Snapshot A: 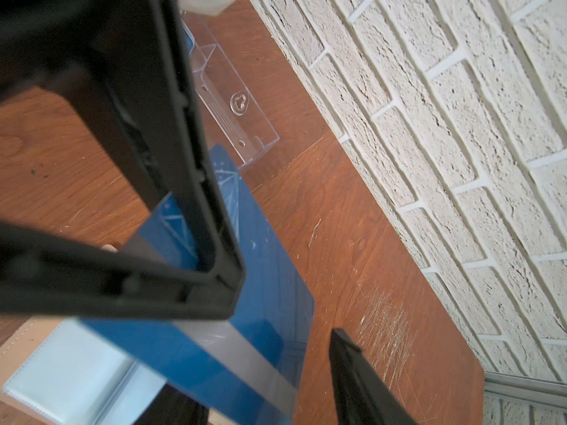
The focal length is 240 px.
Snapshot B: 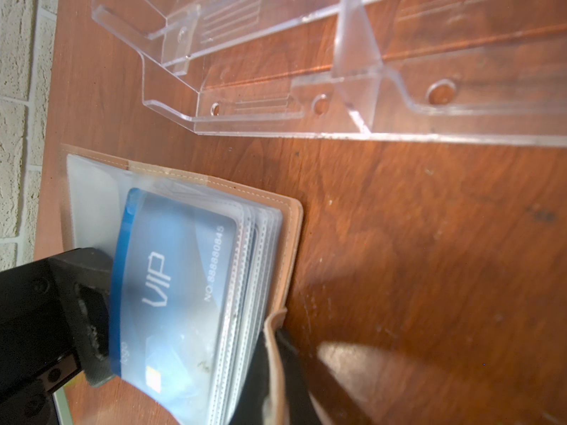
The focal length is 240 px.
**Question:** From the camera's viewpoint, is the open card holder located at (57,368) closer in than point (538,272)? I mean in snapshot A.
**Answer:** Yes.

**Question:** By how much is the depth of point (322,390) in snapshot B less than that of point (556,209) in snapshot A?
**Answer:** 0.251 m.

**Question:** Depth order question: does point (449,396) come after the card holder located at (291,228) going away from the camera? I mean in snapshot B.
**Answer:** No.

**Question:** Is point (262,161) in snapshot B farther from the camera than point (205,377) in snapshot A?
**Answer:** Yes.

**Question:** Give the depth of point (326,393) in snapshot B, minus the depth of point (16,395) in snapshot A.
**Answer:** -0.061 m.

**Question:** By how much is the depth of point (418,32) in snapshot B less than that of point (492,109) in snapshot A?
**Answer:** 0.249 m.

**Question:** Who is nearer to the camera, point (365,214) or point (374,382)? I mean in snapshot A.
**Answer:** Point (374,382).

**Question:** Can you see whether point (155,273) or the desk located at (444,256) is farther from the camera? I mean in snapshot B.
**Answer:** Point (155,273).

